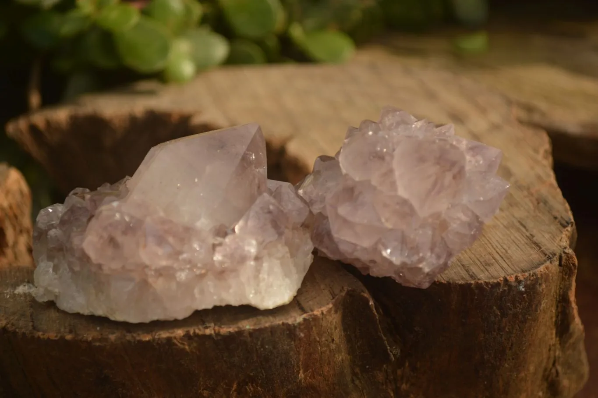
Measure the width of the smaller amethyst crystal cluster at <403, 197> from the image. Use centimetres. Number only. 5.1
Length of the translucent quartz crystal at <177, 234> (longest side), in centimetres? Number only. 7.4
